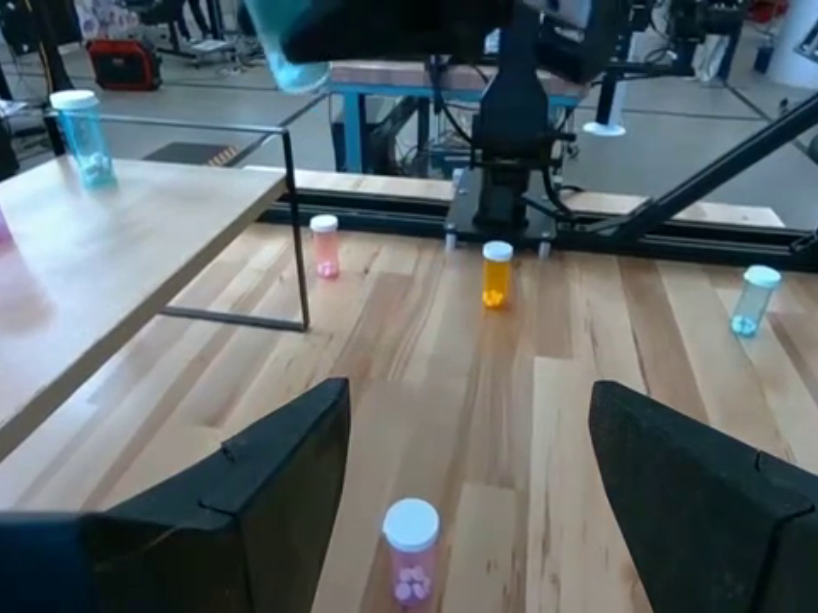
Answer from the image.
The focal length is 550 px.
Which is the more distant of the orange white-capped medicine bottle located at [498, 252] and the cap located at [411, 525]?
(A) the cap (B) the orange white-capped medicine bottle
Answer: (B)
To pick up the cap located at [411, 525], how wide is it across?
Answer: 2.7 cm
